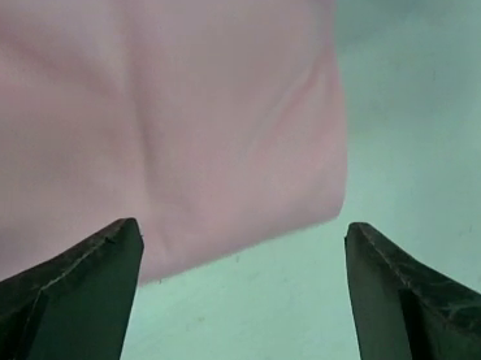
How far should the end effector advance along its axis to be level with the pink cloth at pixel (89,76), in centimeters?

9.0 cm

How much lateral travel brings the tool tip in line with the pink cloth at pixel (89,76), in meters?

left by 0.069 m

